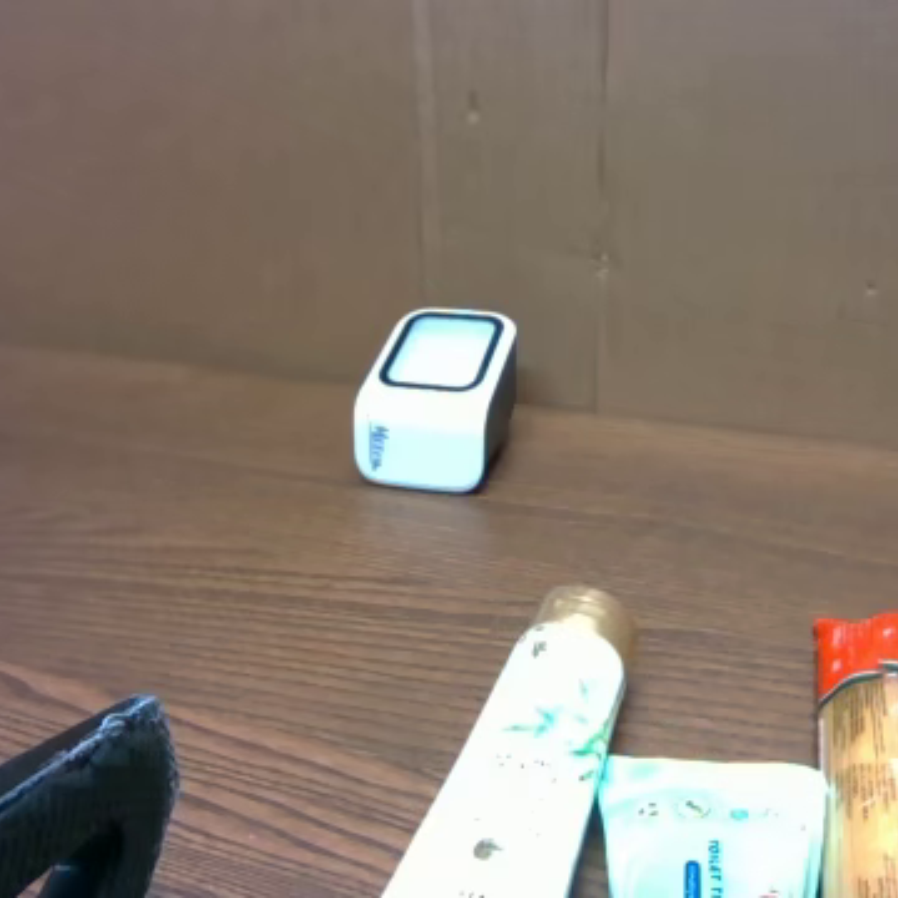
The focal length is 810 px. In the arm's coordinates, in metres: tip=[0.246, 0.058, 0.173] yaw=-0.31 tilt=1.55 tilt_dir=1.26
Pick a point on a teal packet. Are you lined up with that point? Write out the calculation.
Teal packet: at (709, 824)
Spot straight below the gripper: below the image
Gap right in the image ~ 0.050 m
Gap up in the image ~ 0.117 m
Image right, in the arm's axes = (cos(yaw), sin(yaw)) = (cos(-0.31), sin(-0.31)) = (0.952, -0.305)
Image up, in the arm's axes = (-sin(yaw), cos(yaw)) = (0.305, 0.952)
Move = gap right * image right + gap up * image up = 0.050 * (0.952, -0.305) + 0.117 * (0.305, 0.952) = (0.083, 0.096) m
Target = tip + move = (0.246, 0.058) + (0.083, 0.096) = (0.329, 0.154) m
Distance to move = sqrt(0.083**2 + 0.096**2) = 0.127 m
Lined up (within 0.02 m)? 0.127 >= 0.02, so no
